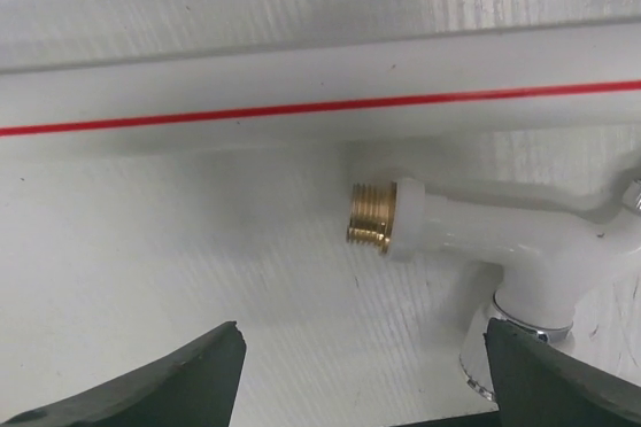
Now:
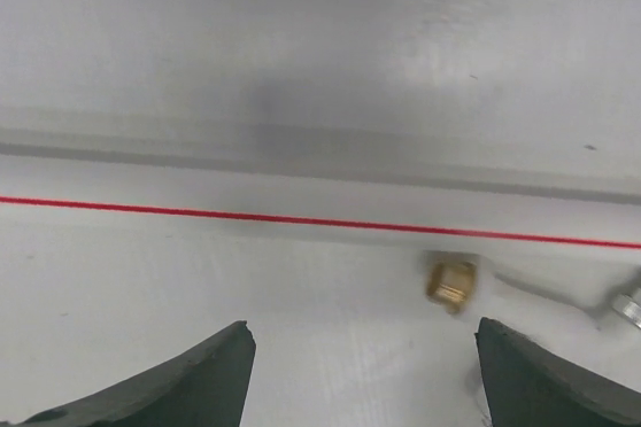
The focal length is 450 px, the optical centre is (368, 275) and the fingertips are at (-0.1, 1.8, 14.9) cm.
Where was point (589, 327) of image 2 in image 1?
[590, 236]
